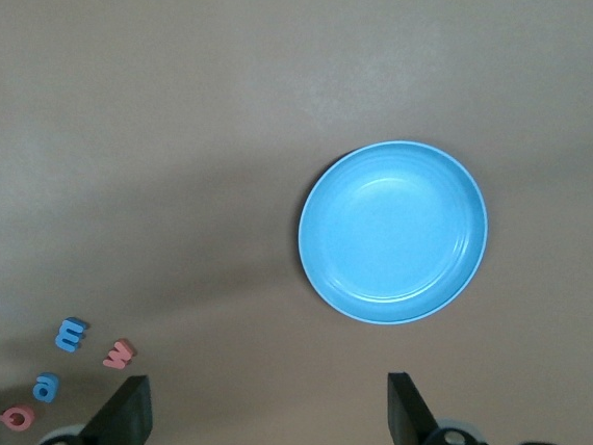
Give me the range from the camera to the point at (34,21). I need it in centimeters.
Around 39 cm
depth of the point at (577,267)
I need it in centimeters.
Around 46 cm
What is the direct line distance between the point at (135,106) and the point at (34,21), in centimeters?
Around 12 cm
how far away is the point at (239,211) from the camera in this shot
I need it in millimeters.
Around 435 mm
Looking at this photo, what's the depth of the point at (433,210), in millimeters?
Around 434 mm
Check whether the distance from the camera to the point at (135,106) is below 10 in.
No
